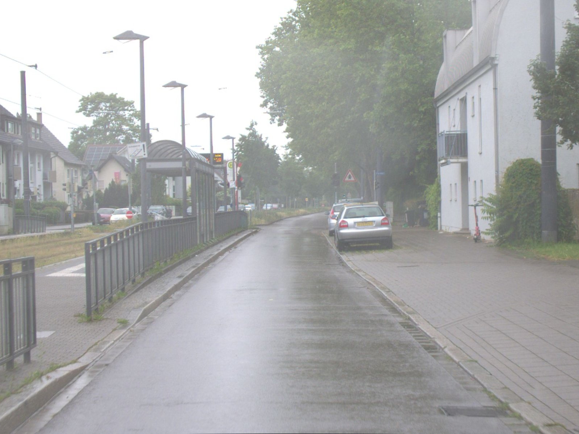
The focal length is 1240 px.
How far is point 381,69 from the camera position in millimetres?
58460

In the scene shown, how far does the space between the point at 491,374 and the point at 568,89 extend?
65.1 feet

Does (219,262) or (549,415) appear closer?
(549,415)

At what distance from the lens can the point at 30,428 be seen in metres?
8.40

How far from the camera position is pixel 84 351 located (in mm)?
12407

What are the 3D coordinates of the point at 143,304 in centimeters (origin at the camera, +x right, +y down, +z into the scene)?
(-200, 119, 1692)

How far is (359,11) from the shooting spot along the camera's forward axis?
2342 inches

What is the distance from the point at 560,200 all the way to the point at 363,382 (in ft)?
77.1

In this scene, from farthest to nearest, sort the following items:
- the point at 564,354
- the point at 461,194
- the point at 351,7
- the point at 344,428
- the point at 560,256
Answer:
the point at 351,7 > the point at 461,194 > the point at 560,256 > the point at 564,354 > the point at 344,428

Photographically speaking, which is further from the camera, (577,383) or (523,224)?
(523,224)

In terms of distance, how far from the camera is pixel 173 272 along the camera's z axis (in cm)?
2397

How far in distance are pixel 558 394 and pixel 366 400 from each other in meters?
1.59

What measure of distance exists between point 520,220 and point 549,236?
1.10 meters

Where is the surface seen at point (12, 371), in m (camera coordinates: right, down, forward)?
(-2.39, 1.33, 10.72)

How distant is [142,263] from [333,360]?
8.58 m

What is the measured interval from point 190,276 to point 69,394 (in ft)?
44.8

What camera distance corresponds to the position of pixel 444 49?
5861 cm

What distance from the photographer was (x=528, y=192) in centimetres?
3364

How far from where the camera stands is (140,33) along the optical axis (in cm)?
2372

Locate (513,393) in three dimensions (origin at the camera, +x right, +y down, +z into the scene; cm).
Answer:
(183, 144, 1016)

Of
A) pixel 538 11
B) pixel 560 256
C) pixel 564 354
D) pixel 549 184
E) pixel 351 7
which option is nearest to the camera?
pixel 564 354

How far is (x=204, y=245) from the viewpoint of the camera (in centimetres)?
3309
